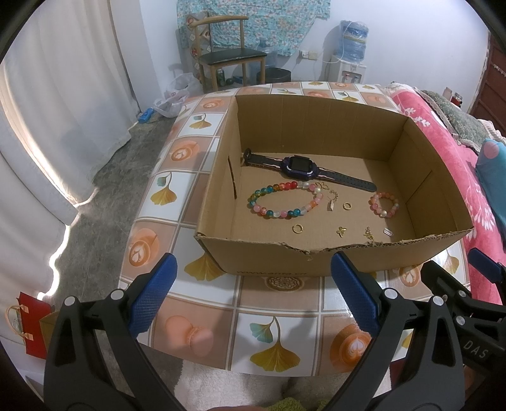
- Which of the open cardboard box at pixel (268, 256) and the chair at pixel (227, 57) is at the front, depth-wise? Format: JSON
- {"answer": "open cardboard box"}
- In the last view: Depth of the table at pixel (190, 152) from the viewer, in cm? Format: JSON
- {"answer_cm": 33.8}
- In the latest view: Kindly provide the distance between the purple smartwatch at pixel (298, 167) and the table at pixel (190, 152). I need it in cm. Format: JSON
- {"answer_cm": 19.8}
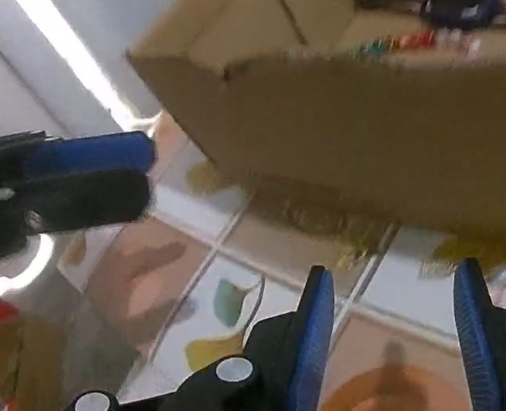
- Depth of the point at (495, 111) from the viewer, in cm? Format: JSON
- {"answer_cm": 11.7}
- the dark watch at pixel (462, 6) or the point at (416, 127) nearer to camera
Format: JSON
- {"answer": "point at (416, 127)"}
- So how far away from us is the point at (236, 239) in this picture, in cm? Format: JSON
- {"answer_cm": 27.7}
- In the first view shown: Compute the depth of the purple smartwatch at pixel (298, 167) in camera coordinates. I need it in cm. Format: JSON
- {"answer_cm": 28.4}
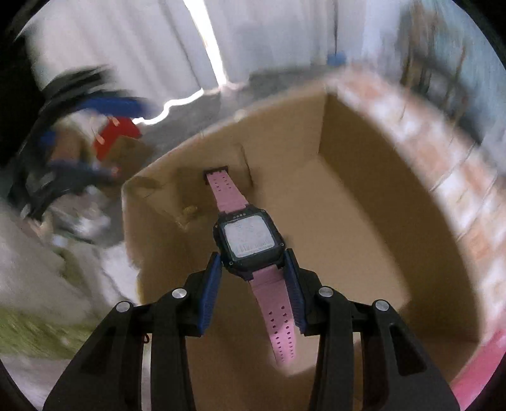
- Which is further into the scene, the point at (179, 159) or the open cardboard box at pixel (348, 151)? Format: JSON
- {"answer": "open cardboard box at pixel (348, 151)"}
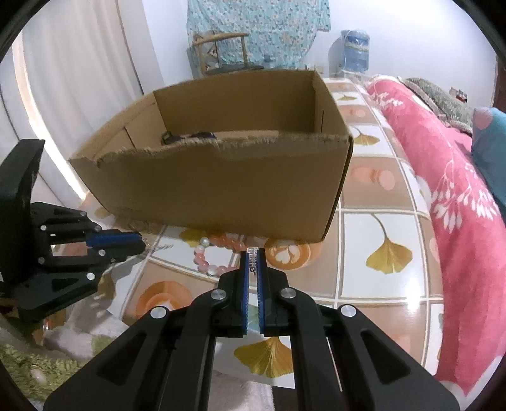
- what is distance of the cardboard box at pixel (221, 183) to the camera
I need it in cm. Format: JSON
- {"answer_cm": 13.7}
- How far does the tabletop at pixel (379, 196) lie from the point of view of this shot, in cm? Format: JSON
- {"answer_cm": 18.7}
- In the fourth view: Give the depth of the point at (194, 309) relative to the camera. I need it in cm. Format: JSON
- {"answer_cm": 6.6}
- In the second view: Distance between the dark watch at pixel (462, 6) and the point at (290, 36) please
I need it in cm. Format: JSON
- {"answer_cm": 11.6}
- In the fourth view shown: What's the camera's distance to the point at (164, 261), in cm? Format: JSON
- {"answer_cm": 18.2}
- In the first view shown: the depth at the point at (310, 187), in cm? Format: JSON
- {"answer_cm": 27.4}
